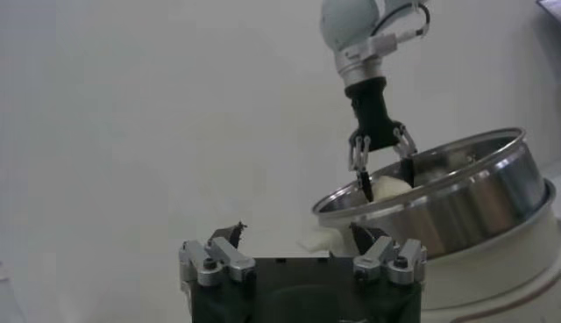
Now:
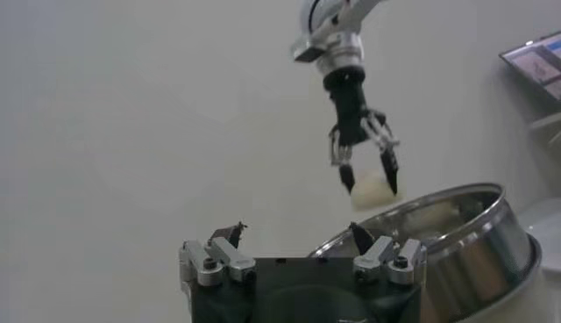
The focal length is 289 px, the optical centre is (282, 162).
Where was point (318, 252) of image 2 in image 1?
[332, 197]
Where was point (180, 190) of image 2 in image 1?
[197, 143]
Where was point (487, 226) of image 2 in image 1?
[500, 164]
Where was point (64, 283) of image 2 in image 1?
[96, 226]
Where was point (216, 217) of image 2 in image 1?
[233, 168]
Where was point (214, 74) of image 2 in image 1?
[228, 24]
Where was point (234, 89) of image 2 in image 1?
[249, 40]
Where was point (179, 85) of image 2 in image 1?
[193, 37]
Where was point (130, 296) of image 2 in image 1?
[155, 239]
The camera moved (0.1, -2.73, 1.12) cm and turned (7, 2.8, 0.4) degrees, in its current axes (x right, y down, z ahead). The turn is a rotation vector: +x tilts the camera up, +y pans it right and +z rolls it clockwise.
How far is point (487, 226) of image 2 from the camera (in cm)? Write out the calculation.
In image 1: (500, 164)
Lens distortion: small
Without the rotation = (500, 164) rotated by (-7, -2.8, -0.4) degrees = (480, 197)
Shift in y = 197 - 226 = -29 px
Pixels from centre = 197 - 162 = 35 px
Depth = (focal length × move down - pixels from centre × move ahead) / shift = (289 × (-2.73) - 35 × 1.12) / (-29) = (-788.97 - 39.2) / (-29) = -828.17 / (-29) = 28.6 cm
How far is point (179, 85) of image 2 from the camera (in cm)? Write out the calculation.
In image 1: (193, 37)
Lens distortion: small
Without the rotation = (193, 37) rotated by (-7, -2.8, -0.4) degrees = (181, 76)
Shift in y = 76 - 85 = -9 px, too small to triangulate
Depth ≈ 72.0 cm
